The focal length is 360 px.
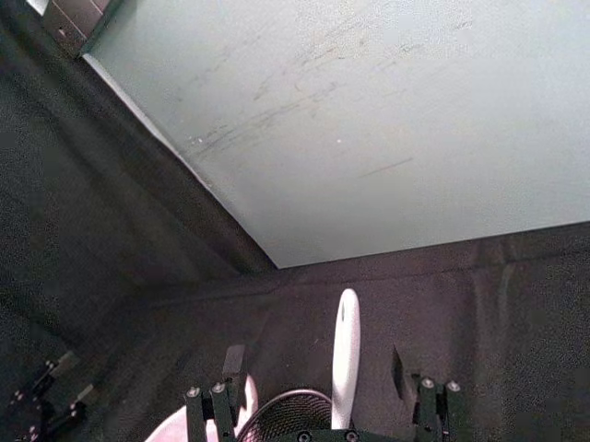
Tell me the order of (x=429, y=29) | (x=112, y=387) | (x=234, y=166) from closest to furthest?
(x=429, y=29) → (x=112, y=387) → (x=234, y=166)

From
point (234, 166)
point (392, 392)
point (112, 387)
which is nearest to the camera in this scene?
point (392, 392)

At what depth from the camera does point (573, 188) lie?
612 millimetres

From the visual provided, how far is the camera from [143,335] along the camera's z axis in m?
0.676

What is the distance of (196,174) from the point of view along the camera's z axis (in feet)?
3.136

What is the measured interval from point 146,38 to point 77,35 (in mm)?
146

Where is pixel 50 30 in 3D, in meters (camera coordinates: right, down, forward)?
(-0.515, -0.403, 0.759)

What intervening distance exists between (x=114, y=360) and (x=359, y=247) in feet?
1.920

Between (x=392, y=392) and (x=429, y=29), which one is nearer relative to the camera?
(x=392, y=392)

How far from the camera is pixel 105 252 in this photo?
34.87 inches

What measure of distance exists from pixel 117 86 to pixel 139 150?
15.5 centimetres

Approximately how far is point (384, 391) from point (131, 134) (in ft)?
2.629

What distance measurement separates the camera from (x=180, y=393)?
1.559ft

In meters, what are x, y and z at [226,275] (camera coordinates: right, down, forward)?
(-0.194, 0.154, 1.034)

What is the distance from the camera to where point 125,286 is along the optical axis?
0.922 meters

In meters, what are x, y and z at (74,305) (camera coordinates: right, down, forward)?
(-0.519, 0.197, 0.849)

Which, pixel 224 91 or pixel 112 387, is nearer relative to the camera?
pixel 112 387

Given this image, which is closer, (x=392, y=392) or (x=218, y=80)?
(x=392, y=392)

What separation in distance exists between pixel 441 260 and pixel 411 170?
368 millimetres

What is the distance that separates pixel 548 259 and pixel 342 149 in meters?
0.477

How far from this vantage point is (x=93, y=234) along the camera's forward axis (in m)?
0.865

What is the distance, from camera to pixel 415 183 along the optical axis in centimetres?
72.2

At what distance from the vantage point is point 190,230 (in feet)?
3.203
